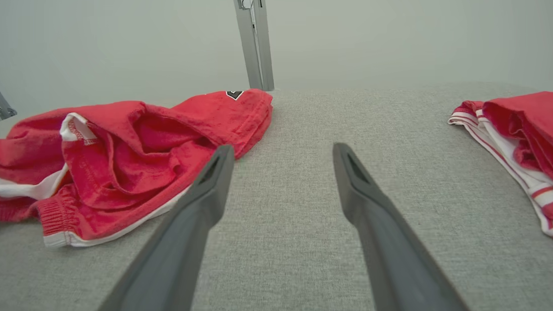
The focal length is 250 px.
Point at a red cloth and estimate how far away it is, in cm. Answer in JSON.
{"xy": [547, 119], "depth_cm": 21.2}
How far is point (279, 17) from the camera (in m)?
0.638
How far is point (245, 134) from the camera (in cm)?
26.4
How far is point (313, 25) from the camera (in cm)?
63.7
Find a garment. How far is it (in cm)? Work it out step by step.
Position in the image: (92, 166)
Endpoints: (105, 105), (121, 235)
Size in pixels = sqrt((121 - 105)^2 + (235 - 105)^2) = 131 px
Physical size ≈ 11.7 cm
Distance from the camera = focal length * physical size / size in pixels = 250 * 11.7 / 131 = 22.3 cm
